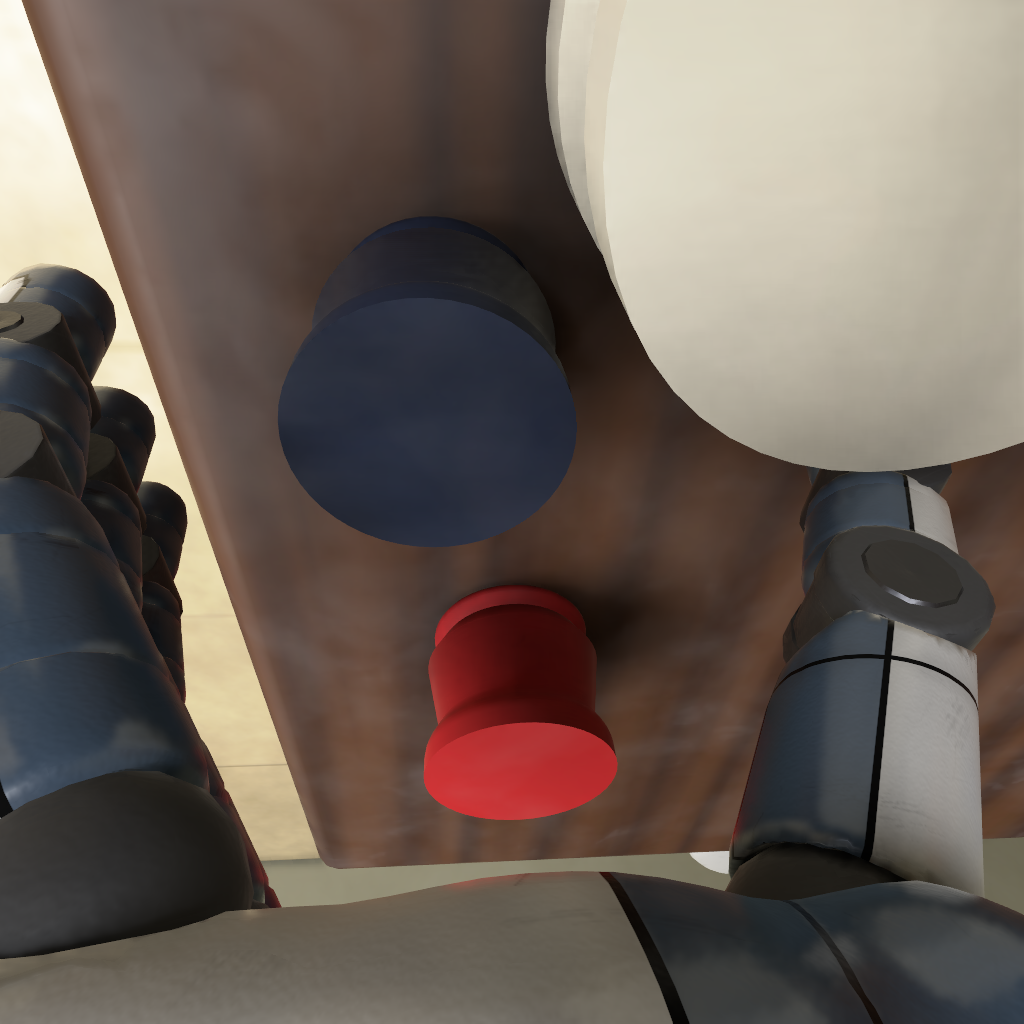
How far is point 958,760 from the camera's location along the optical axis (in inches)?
2.74

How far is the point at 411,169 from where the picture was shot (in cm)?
14.1

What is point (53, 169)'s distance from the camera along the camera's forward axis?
802mm

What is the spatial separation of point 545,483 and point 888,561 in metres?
0.063

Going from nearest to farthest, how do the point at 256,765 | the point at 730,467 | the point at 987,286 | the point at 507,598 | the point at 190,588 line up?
the point at 987,286 → the point at 730,467 → the point at 507,598 → the point at 190,588 → the point at 256,765

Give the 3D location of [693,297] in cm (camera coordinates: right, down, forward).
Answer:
(2.4, -2.8, 8.5)

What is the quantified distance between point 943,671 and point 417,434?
0.089m

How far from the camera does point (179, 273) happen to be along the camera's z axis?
15.2cm

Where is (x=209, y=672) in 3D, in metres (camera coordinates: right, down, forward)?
(-0.678, 0.359, 1.462)

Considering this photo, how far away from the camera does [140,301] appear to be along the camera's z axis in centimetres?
15.7

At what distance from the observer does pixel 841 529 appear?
10.3cm

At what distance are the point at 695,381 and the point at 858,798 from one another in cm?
5.6

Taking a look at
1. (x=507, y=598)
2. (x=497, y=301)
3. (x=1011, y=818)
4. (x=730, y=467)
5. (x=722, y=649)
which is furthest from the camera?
(x=1011, y=818)

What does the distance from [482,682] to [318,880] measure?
2.263 m

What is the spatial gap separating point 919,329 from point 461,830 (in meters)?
0.336

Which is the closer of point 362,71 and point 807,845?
point 807,845

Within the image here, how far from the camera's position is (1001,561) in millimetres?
236

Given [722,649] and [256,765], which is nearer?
[722,649]

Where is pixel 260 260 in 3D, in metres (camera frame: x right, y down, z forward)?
(-0.058, -0.058, 0.151)

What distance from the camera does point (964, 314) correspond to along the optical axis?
0.089m

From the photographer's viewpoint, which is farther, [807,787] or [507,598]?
[507,598]

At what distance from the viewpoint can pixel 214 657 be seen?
1429 mm

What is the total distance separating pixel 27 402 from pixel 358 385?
5.0cm
